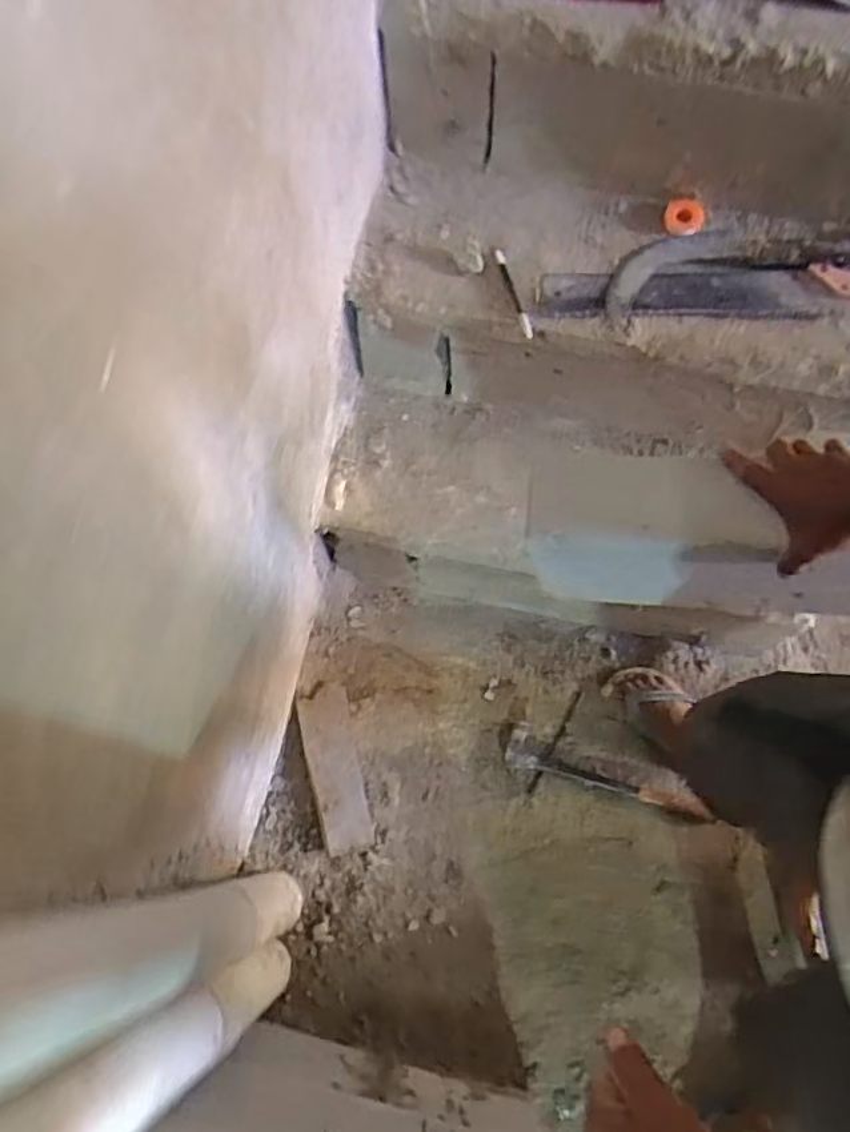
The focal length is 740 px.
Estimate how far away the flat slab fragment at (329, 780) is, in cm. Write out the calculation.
Edges: (318, 686), (352, 852)
Physical span parallel to the image plane ≈ 28.1 cm
Apparent span = √((352 − 318)² + (852 − 686)²) = 169 px
Depth = focal length × physical span / apparent span = 740 × 28.1 / 169 = 123.0 cm
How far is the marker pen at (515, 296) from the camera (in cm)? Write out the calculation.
Edges: (496, 248), (532, 339)
Physical span parallel to the image plane ≈ 13.6 cm
Apparent span = √((532 − 496)² + (339 − 248)²) = 98 px
Depth = focal length × physical span / apparent span = 740 × 13.6 / 98 = 102.7 cm
